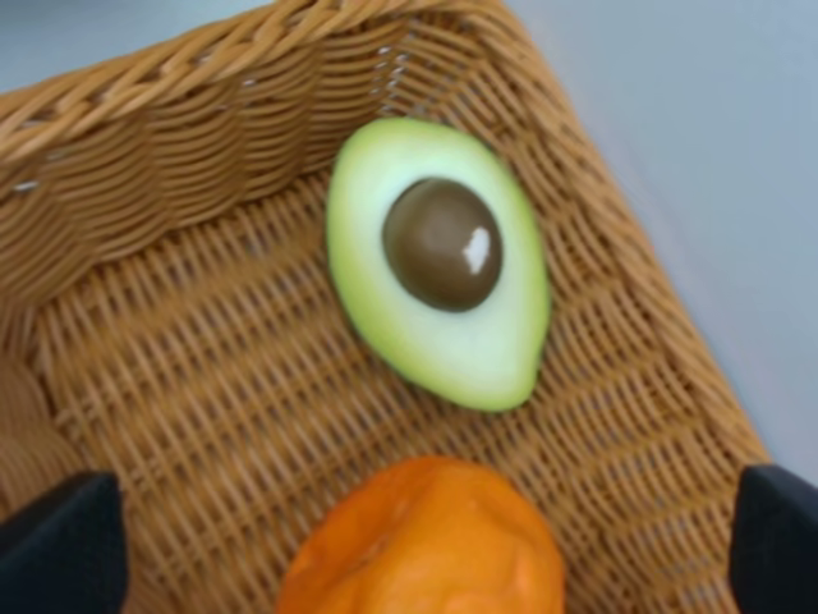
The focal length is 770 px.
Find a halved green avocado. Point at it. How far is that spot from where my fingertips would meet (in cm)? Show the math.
Where the fingertips would meet: at (438, 510), depth ≈ 12.0 cm
Halved green avocado: at (441, 262), depth ≈ 19.9 cm
Forward = object depth - fingertip depth = 19.9 - 12.0 = 7.9 cm
Right of the fingertips ≈ 0.4 cm
Down from the fingertips ≈ -4.4 cm
Total distance = √(forward² + right² + down²) = √(7.9² + 0.4² + (-4.4)²) = 9.1 cm
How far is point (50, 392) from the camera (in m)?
0.204
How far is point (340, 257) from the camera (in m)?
0.204
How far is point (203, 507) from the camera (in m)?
0.212
